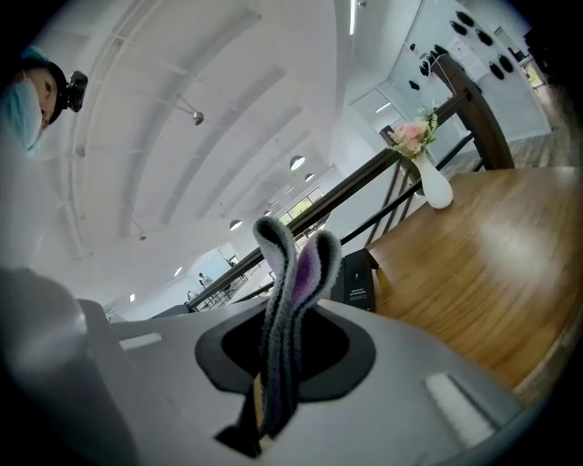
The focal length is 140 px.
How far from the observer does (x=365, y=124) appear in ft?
8.539

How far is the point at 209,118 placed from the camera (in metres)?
2.527

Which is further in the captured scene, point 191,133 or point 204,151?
point 204,151

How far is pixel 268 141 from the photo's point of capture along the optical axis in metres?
4.227

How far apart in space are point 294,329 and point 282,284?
0.093 ft

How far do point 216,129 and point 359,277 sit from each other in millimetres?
4377

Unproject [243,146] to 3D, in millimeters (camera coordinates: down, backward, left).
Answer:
(-2748, -3943, 1483)

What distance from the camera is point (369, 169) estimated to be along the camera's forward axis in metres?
0.607

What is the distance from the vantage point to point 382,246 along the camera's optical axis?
0.537 m

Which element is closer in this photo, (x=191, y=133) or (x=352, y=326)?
(x=352, y=326)

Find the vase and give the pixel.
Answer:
(436, 187)

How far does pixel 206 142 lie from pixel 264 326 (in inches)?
177.08

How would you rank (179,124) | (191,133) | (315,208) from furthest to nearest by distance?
(191,133) > (179,124) > (315,208)

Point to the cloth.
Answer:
(293, 274)

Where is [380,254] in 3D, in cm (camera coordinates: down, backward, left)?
(9.3, -51.0, -37.4)

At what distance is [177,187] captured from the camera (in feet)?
11.673

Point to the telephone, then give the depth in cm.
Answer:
(354, 281), 39.8 cm

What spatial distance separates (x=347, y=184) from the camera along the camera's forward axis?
0.654 m

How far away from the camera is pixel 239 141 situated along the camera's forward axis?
3.671 meters

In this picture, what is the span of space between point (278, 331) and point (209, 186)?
5.551m
